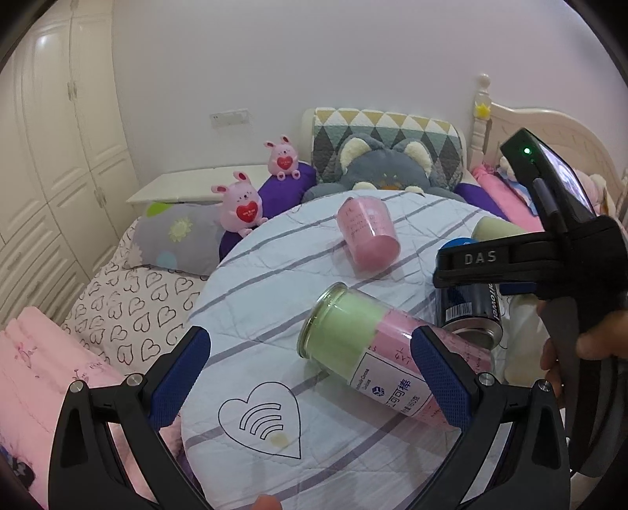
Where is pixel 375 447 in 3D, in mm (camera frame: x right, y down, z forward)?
(47, 134, 128)

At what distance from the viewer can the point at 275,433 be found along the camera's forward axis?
0.140 m

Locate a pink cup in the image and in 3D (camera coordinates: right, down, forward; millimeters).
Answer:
(367, 232), at (60, -27, 243)

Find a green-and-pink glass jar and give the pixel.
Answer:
[377, 349]

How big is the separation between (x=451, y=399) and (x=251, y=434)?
142 mm

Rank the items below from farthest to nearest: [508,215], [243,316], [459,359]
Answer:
1. [508,215]
2. [243,316]
3. [459,359]

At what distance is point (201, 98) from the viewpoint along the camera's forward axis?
1.016 m

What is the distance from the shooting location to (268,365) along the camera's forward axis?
0.604 feet

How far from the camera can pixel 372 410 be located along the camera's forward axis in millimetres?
151

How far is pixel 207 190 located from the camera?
1071 mm

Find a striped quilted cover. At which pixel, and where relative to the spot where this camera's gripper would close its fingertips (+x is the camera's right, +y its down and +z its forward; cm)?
[275, 298], offset (-3.4, 0.6, 11.0)

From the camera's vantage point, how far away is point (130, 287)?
83.0 cm

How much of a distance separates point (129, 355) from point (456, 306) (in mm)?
879

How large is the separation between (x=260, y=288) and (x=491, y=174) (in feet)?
4.034

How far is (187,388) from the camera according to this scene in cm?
8.0

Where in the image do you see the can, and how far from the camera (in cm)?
(469, 310), 15.2 cm

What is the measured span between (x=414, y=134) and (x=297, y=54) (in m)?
0.640

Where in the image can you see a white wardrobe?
(59, 157)

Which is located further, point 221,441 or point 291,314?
point 291,314

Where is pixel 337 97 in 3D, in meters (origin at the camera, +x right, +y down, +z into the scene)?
(0.131, -0.743, 0.930)

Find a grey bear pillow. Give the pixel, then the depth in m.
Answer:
(385, 165), 0.790 m

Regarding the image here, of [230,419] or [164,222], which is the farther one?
[164,222]

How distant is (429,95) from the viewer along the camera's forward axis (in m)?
0.814
